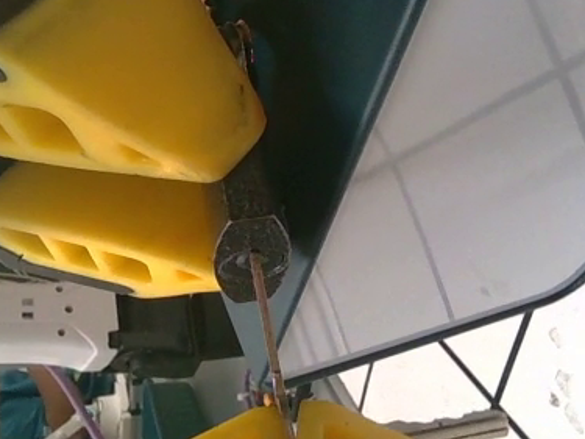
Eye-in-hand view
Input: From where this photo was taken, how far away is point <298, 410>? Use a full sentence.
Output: The camera sees point <298, 410> at a depth of 8.6 cm.
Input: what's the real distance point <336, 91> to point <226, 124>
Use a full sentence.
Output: The distance of point <336, 91> from point <226, 124> is about 1.9 cm.
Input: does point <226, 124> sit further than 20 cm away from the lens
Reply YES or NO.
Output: NO
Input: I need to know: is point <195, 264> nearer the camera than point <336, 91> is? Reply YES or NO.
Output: NO
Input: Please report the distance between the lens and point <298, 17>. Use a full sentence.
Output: The range from the camera to point <298, 17> is 10.3 cm.
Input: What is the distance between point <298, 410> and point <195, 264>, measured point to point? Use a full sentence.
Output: The estimated distance from point <195, 264> to point <298, 410> is 4.4 cm.
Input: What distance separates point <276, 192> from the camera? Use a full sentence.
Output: The z-distance from the camera to point <276, 192> is 9.9 cm.
